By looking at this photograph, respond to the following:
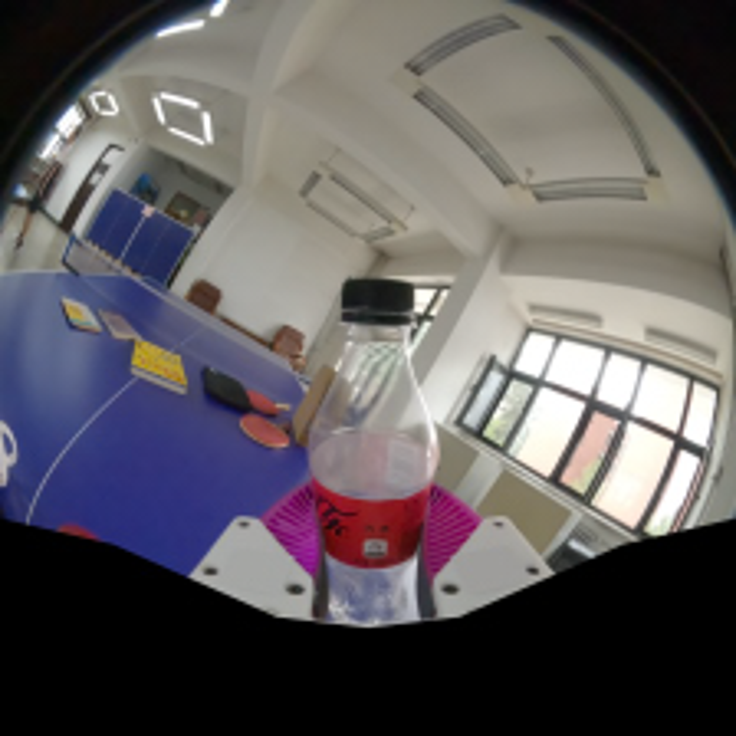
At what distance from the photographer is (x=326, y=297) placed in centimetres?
669.1

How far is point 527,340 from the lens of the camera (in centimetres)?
404.4

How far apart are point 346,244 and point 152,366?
658.8 centimetres

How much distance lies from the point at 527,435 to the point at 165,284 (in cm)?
712.8

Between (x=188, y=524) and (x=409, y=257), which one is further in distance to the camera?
(x=409, y=257)

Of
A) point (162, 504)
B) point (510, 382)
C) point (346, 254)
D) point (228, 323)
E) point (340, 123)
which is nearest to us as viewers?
point (162, 504)

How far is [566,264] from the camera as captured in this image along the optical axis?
2.54m

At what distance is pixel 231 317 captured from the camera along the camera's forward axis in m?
5.85

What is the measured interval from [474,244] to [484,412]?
2422mm

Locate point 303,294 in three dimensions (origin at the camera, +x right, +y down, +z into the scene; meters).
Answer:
(-1.498, -1.697, 6.432)

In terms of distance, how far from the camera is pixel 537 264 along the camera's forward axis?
2.92m

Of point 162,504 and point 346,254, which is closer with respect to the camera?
point 162,504

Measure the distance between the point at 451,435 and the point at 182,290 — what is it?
5.64m

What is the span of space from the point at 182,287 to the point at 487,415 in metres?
6.21

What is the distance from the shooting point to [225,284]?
5598mm

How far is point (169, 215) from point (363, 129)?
287.55 inches

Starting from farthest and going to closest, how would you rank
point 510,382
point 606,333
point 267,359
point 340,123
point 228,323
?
point 228,323 → point 510,382 → point 606,333 → point 340,123 → point 267,359

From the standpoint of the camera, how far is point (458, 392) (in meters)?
3.64

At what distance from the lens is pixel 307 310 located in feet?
21.54

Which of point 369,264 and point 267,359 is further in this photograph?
point 369,264

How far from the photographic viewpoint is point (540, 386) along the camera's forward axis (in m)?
3.54

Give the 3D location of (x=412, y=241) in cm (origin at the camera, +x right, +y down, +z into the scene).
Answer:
(88.8, -253.8, 538.8)

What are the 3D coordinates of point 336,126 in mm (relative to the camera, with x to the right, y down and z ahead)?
(-341, -2596, 2249)
